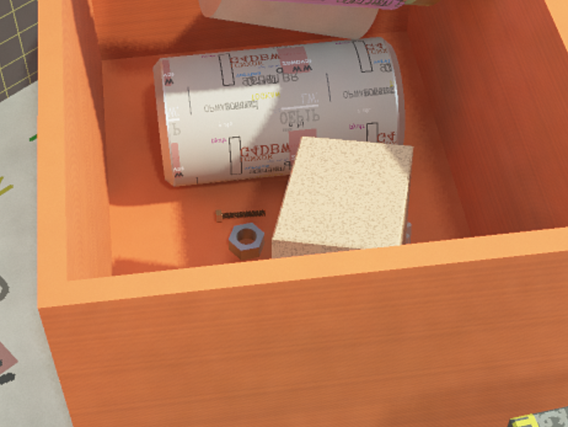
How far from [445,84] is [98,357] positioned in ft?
0.956

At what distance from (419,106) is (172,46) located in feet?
0.486

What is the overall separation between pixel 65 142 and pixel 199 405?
10.4 centimetres

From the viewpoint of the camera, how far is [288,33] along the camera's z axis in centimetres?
64.5

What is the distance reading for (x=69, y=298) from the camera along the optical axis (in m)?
0.330

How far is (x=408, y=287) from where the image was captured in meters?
0.347

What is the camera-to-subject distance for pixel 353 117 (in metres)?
0.540

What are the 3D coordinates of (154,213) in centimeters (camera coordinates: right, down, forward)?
(-6.7, 0.0, 56.7)

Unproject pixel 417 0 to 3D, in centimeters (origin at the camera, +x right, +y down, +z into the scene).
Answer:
(6.0, -9.5, 49.4)

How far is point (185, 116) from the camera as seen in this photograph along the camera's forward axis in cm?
53.1

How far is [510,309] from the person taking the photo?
1.198ft

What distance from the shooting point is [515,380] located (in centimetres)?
40.3

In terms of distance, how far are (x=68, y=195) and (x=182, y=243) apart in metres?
0.191

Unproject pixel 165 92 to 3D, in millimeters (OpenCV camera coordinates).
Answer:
(-58, -59, 532)

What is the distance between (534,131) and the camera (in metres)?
0.446

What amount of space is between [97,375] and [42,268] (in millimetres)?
46

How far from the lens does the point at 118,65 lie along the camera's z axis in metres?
0.637
